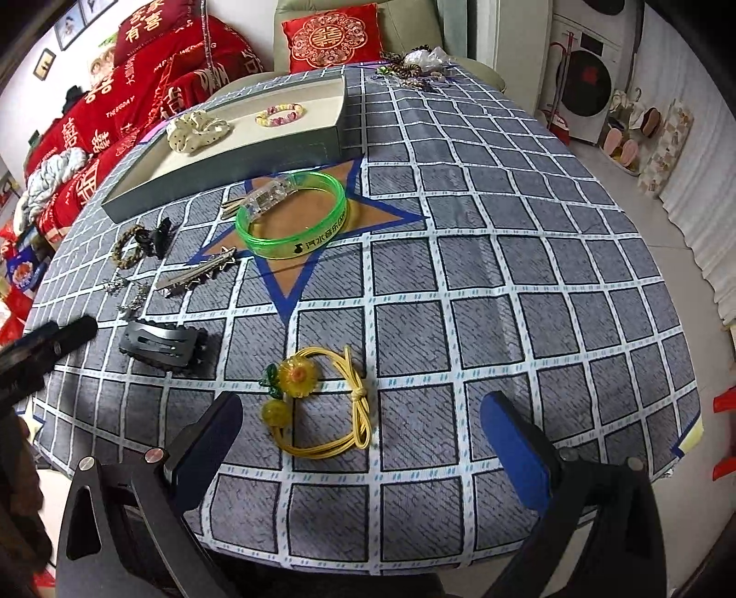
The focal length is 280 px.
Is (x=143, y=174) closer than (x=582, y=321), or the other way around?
(x=582, y=321)

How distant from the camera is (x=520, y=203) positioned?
0.173 m

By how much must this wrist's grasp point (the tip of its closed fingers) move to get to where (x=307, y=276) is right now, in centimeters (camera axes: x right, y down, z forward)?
(-3.1, -5.8, 2.9)

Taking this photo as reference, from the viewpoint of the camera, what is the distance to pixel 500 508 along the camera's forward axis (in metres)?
0.091

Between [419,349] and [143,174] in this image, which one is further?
[143,174]

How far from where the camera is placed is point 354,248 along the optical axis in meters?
0.163

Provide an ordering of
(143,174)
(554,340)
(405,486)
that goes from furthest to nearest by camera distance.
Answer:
1. (143,174)
2. (554,340)
3. (405,486)

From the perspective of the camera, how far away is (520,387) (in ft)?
0.383

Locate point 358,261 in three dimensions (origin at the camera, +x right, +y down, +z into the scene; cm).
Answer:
(-0.1, -3.0, 16.0)

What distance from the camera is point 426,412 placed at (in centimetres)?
11.8

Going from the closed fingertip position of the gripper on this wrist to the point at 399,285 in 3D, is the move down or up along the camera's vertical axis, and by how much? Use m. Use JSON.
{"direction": "up", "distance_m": 0.052}

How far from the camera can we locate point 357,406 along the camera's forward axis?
11.9 cm

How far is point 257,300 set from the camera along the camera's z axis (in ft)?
0.507

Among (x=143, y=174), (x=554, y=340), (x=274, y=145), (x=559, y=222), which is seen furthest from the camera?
(x=143, y=174)

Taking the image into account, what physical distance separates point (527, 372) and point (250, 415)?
0.138 m

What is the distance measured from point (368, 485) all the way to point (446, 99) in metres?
0.425

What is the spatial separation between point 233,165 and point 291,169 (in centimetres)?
5.4

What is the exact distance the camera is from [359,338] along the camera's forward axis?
0.138m

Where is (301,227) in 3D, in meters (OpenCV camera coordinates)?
(-0.039, -0.058, 0.180)

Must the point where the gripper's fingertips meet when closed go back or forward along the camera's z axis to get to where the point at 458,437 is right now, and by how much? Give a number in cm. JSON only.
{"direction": "back", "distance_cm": 1.8}

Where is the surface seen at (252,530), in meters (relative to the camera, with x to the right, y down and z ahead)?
(-0.049, 0.098, 0.094)

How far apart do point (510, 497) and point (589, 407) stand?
63 mm

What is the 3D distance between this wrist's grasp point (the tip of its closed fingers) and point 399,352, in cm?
2.5

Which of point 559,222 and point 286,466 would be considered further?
point 559,222

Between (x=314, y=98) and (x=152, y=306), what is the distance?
34.8 centimetres

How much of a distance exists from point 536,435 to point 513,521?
5.7 centimetres

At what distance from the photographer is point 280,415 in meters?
0.115
